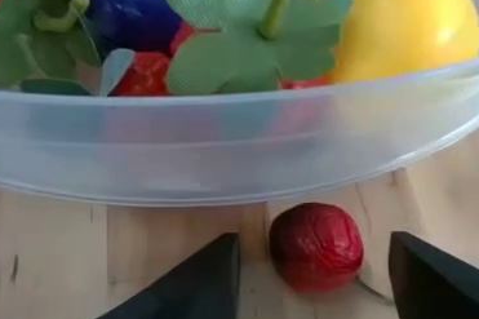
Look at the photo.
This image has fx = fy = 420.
1. On the screen, to get to the small dark red fruit at (316, 246), which vertical direction does the yellow fruit at (404, 18) need to take?
Down
2. From the camera's view, is my hand to the left of the yellow fruit at (404, 18)? True or false?
True
3. From the camera's view, to reach the yellow fruit at (404, 18), which way must the small dark red fruit at (316, 246) travel horizontally?
Right
